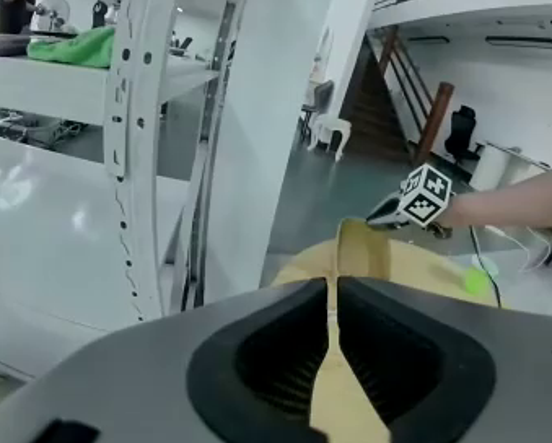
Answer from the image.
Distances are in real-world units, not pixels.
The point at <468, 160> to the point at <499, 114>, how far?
About 0.89 m.
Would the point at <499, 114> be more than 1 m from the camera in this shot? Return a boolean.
True
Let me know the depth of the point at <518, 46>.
About 1.77 m.
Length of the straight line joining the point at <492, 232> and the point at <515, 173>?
About 1.47 m.
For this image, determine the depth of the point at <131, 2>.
About 0.15 m.
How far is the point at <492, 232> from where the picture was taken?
About 1.79 m.
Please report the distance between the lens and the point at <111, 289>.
About 0.47 m.
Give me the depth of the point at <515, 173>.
About 2.30 m.
